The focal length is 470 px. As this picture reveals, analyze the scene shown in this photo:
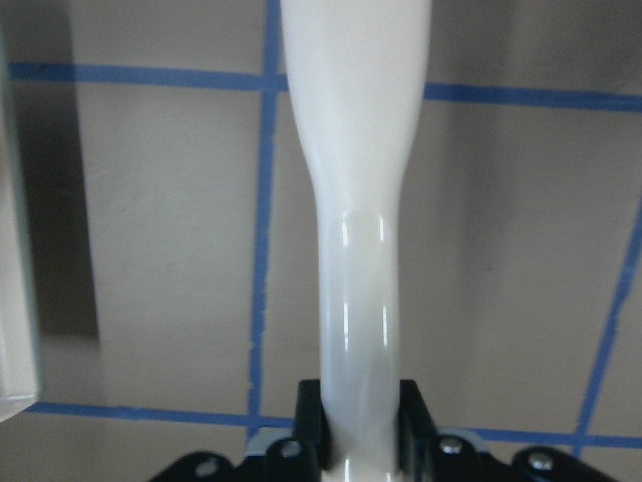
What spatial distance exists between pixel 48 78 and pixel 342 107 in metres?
0.237

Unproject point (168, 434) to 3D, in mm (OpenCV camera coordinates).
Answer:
(-118, 147, 356)

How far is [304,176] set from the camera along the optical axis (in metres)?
0.296

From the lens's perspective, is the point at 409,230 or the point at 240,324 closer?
the point at 409,230

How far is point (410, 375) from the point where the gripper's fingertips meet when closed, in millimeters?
187

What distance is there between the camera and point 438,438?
4.61 inches

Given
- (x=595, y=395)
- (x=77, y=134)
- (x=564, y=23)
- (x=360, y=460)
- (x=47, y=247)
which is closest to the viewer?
(x=360, y=460)

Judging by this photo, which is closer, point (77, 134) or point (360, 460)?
point (360, 460)

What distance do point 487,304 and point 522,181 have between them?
86 millimetres

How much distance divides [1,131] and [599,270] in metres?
0.384

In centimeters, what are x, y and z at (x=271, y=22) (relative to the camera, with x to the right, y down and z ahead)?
(-3.0, -12.8, 27.1)

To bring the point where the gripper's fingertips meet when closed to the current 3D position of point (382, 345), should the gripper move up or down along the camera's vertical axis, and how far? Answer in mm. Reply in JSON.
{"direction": "up", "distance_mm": 28}

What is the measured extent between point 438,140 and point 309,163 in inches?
6.62

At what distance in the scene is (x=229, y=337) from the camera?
331 mm

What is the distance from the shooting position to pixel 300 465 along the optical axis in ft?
0.352

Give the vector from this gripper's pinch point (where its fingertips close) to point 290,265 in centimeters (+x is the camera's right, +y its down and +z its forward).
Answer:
(-3.4, -4.2, 15.4)

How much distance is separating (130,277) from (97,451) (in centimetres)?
15.2

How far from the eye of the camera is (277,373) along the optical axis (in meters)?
0.338

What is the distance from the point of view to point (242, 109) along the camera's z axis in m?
0.285

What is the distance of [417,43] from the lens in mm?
136

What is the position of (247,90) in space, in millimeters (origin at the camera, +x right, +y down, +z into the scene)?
(-45, -92, 282)

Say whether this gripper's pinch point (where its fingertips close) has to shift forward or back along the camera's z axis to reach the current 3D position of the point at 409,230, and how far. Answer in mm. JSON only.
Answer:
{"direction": "forward", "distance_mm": 145}

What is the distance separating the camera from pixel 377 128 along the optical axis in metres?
0.133

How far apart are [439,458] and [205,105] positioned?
0.243 meters

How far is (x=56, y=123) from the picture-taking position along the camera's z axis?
0.953 ft

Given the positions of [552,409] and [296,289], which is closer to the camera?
[296,289]

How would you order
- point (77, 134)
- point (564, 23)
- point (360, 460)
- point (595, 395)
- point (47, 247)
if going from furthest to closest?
1. point (595, 395)
2. point (47, 247)
3. point (77, 134)
4. point (564, 23)
5. point (360, 460)
